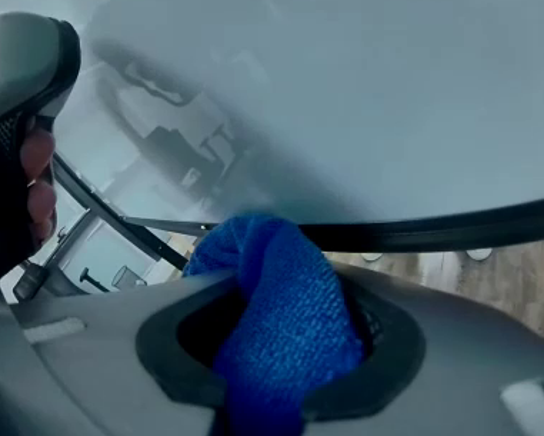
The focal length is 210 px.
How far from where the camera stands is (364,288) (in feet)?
0.27

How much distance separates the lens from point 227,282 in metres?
0.09

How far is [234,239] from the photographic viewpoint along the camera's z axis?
4.31 inches

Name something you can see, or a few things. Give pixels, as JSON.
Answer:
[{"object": "cloth", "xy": [280, 325]}]

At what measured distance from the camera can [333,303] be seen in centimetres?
7.7

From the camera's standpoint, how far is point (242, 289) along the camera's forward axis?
94 mm

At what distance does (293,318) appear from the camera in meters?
0.07

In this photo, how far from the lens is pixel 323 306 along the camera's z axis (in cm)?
7.5
